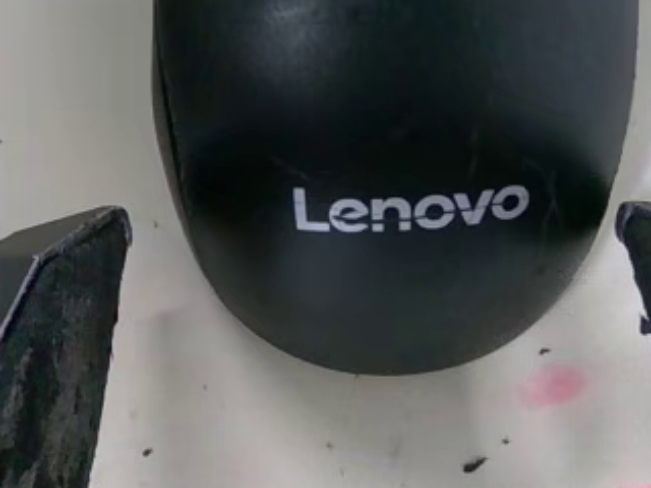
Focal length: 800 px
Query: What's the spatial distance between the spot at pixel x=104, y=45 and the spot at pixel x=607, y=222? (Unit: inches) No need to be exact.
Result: 3 inches
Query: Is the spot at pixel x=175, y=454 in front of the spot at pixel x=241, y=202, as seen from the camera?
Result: nope
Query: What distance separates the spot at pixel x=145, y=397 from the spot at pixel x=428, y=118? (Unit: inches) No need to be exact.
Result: 2 inches
